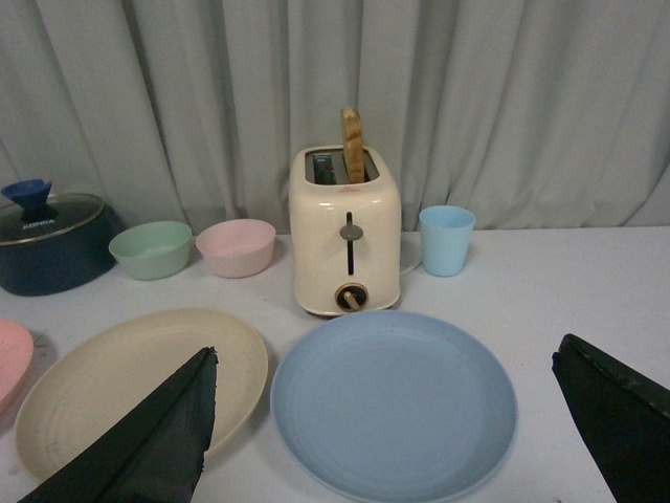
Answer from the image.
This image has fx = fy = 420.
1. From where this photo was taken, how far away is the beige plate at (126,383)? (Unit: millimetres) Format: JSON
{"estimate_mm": 434}
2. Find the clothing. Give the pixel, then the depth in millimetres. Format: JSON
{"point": null, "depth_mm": null}
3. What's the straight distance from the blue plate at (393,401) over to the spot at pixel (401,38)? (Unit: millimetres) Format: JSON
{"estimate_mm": 443}
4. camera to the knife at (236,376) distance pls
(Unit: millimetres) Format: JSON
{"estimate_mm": null}
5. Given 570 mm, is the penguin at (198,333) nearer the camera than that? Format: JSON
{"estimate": null}
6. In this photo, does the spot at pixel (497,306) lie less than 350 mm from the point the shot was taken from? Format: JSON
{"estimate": false}
